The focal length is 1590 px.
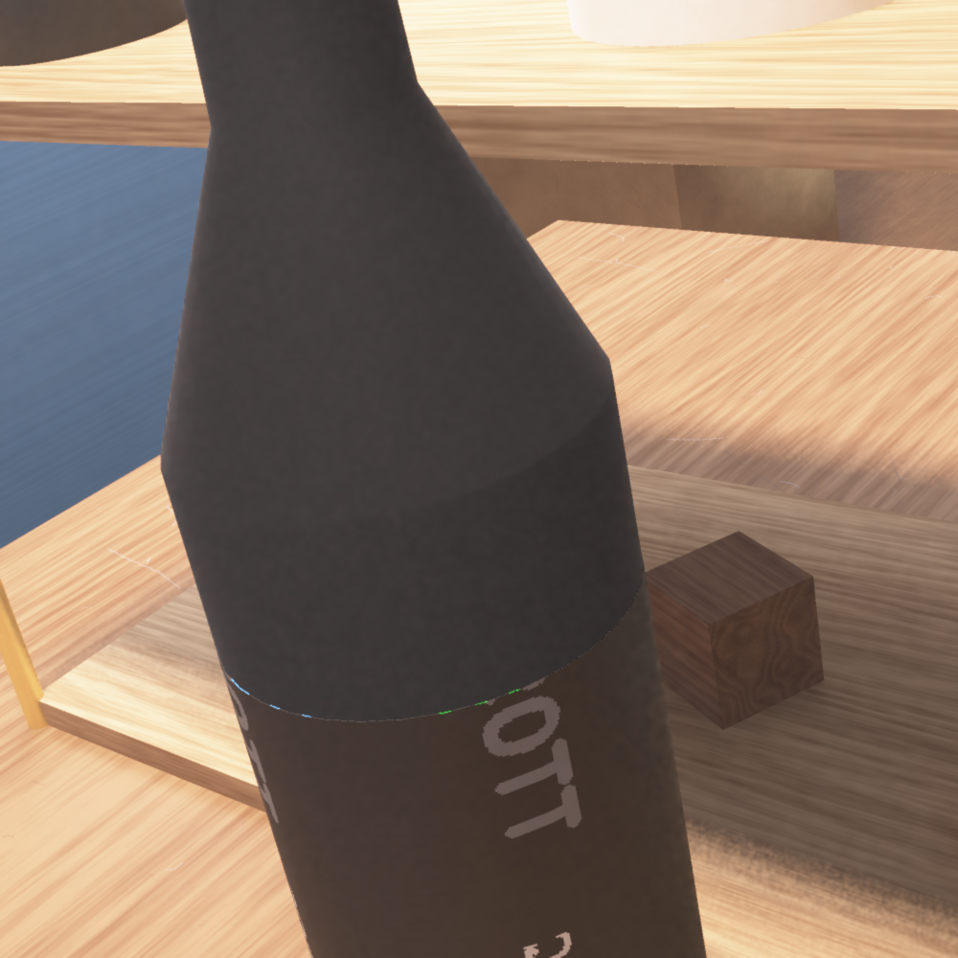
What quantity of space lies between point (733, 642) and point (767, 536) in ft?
0.35

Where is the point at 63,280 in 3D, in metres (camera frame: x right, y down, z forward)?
(-0.205, -0.098, 0.783)

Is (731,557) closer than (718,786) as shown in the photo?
No

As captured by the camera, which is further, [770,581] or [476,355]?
[770,581]

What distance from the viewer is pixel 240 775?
0.48 metres

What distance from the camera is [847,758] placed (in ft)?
1.43

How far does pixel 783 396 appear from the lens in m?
0.67

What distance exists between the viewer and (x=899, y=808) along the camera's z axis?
41.4 cm

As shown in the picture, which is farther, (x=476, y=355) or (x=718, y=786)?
(x=718, y=786)

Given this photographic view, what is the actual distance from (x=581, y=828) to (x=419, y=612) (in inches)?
2.08

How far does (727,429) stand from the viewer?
2.124 ft

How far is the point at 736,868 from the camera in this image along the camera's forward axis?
1.329 ft

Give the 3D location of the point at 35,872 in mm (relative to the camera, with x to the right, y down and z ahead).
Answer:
(-132, 117, 474)

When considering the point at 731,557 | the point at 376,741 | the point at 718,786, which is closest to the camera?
the point at 376,741

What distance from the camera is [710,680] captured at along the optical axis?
45.2 cm

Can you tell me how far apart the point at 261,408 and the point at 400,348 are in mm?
23

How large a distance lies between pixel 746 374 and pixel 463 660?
47.1cm

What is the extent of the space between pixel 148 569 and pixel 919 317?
1.163 ft

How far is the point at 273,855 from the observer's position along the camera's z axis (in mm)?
460

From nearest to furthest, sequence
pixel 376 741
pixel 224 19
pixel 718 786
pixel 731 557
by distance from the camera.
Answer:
pixel 224 19 < pixel 376 741 < pixel 718 786 < pixel 731 557

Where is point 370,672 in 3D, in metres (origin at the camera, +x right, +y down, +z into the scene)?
(-0.017, 0.029, 0.242)

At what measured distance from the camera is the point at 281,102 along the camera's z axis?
0.737 feet

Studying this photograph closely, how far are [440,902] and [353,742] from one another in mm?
34
